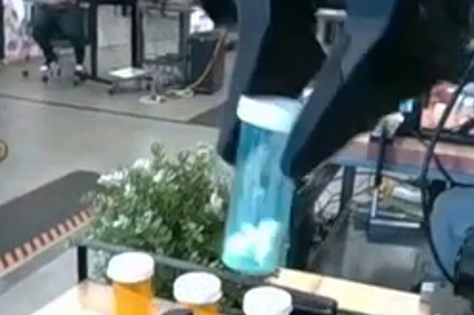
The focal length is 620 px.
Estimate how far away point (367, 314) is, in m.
0.744
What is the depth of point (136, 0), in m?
5.962
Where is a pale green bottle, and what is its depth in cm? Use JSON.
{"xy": [258, 201], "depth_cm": 21.0}
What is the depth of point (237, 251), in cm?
22.2
